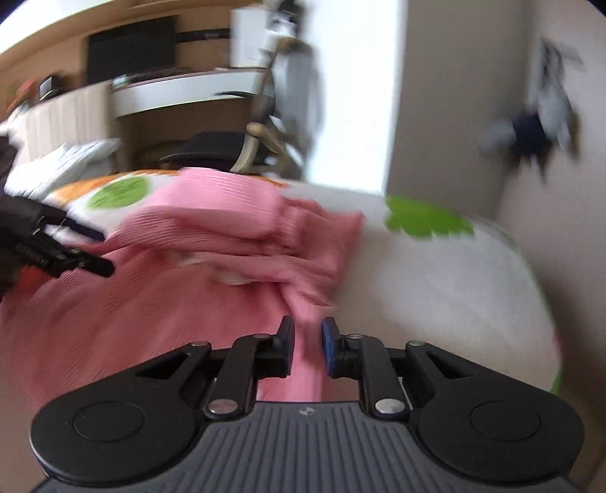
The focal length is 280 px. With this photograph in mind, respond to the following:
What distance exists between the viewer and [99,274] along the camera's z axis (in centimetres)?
17.9

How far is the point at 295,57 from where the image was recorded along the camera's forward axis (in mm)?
992

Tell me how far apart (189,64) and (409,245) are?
2.003 meters

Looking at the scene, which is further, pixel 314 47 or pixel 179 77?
pixel 179 77

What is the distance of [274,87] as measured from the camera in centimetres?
80.4

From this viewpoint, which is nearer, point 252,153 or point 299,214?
point 299,214

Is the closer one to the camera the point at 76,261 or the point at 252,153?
the point at 76,261

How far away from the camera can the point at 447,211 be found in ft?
1.232

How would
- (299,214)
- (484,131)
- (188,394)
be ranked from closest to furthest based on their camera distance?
(188,394)
(299,214)
(484,131)

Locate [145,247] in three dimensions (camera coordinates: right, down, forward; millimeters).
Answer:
(-147, -10, 227)

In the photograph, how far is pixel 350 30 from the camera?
0.589 m

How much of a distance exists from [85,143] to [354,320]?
64.39 inches

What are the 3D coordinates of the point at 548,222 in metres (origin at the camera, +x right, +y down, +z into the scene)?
(0.748, -0.112, 0.631)

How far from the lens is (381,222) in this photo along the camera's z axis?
331mm

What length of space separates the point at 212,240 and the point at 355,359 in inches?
7.24

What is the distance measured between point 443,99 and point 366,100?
19.8 centimetres

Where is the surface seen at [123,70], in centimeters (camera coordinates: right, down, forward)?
(-117.8, -120.1, 120.9)

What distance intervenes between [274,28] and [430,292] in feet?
3.993

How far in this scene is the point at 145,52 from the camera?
1.213 m

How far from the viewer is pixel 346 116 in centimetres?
74.8

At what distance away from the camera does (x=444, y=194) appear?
725 mm

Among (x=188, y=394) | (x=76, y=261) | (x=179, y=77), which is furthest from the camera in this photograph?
(x=179, y=77)

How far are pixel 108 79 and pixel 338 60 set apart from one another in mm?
1544
